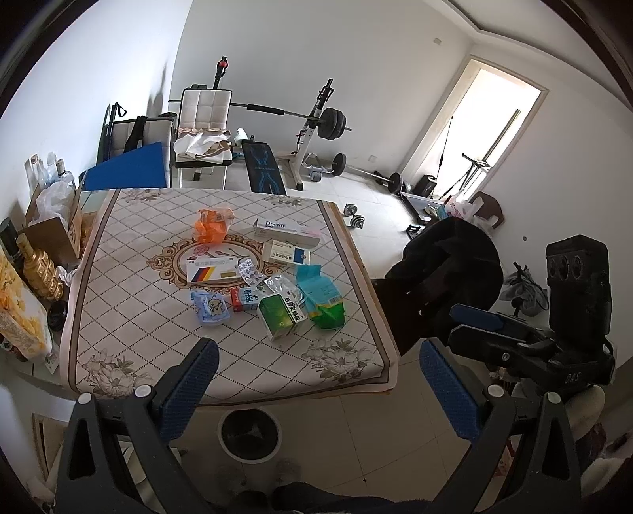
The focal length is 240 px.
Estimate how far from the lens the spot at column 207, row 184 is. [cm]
Around 187.6 cm
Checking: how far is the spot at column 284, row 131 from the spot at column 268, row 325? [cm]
Around 234.9 cm
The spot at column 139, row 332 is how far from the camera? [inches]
Around 16.4 in
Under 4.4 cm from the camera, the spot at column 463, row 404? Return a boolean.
False
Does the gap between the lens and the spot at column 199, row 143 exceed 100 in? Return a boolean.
False
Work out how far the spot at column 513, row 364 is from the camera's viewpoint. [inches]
Around 3.8 in
